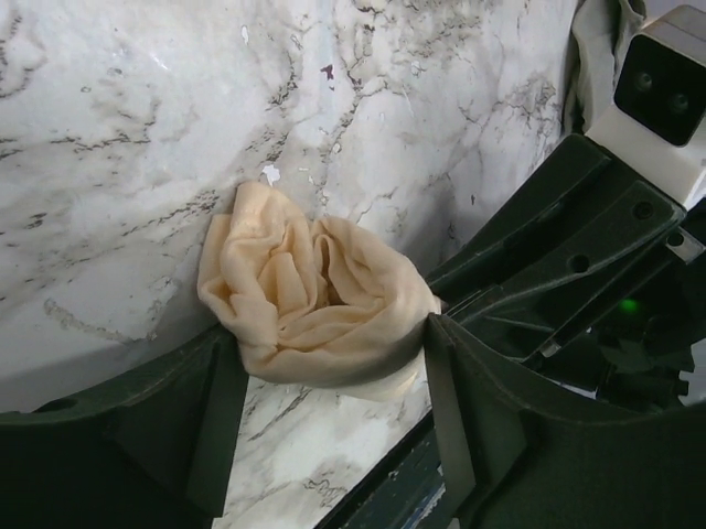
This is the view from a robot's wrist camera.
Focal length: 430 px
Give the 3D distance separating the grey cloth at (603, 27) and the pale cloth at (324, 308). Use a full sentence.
A straight line from the grey cloth at (603, 27) to the pale cloth at (324, 308) would be 0.421 m long.
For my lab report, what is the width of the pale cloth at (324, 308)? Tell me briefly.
For the pale cloth at (324, 308), the width is 0.077 m.
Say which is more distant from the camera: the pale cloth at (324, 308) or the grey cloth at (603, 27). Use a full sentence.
Out of the pale cloth at (324, 308) and the grey cloth at (603, 27), the one further from the camera is the grey cloth.
